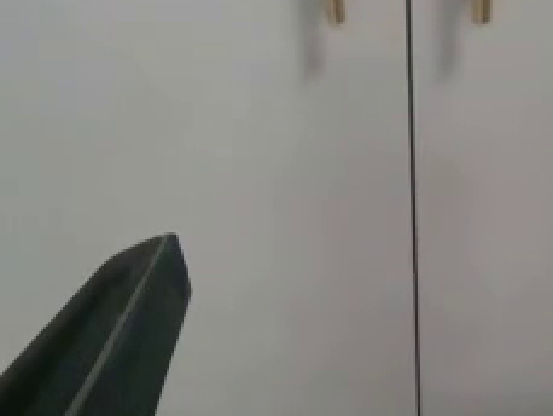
What's the depth of the cabinet doors located at x=394, y=136 in this frame, in m? A rough figure will do.
0.52
Compare the spot at x=387, y=110 with the spot at x=370, y=269: which one is closer to the camera?
spot at x=387, y=110
What's the camera depth reading for the spot at x=551, y=148, in m? A rough figure will do.
0.51
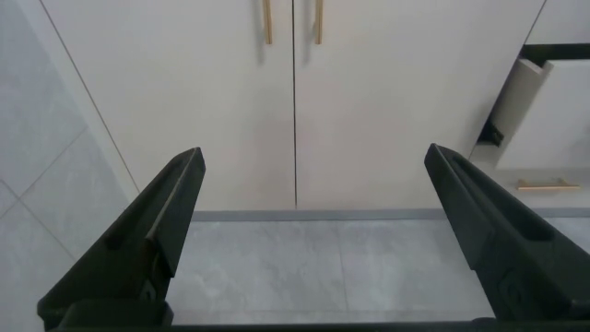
What's the depth of the cabinet doors located at x=295, y=92 in this frame, in m? A rough figure will do.
0.59
Compare the spot at x=545, y=208 with the spot at x=492, y=43: which one is closer to the camera?
spot at x=492, y=43
What's the camera depth reading for the spot at x=62, y=254, in m? A rough figure will do.
0.55
